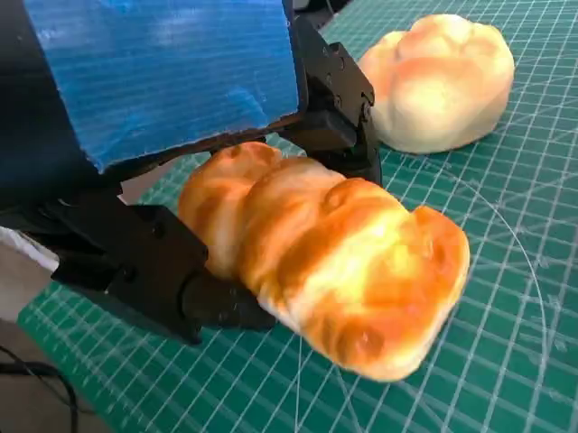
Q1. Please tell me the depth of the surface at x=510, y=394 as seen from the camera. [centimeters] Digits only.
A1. 10.8

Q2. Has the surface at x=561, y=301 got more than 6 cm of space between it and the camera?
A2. Yes.

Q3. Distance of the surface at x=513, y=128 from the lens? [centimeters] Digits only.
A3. 17.8

